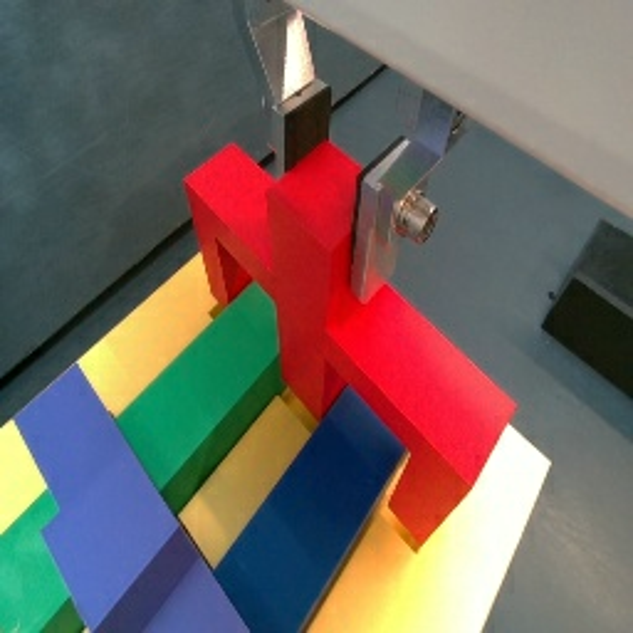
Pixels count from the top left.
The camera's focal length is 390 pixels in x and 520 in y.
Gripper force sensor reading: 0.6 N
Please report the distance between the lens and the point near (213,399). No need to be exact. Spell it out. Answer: Nineteen centimetres.
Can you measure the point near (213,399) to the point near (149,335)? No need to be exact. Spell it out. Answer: Seven centimetres.
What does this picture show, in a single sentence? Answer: It shows a robot gripper at a red piece that is part of a colourful assembly of interlocking blocks on a yellow base.
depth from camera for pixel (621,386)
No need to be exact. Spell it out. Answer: Twenty-nine centimetres.
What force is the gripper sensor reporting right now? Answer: 0.6 N
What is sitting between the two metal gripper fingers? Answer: The upright part of the red piece
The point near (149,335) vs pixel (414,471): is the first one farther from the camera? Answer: Yes.
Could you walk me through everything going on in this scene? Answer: A gripper with two metal fingers is positioned around the upright part of a red piece with legs. The red piece straddles green and dark blue bars on a yellow base, and a lighter blue piece lies across the bars closer to the camera. Around it are a grey-blue floor and a black object off to the right.
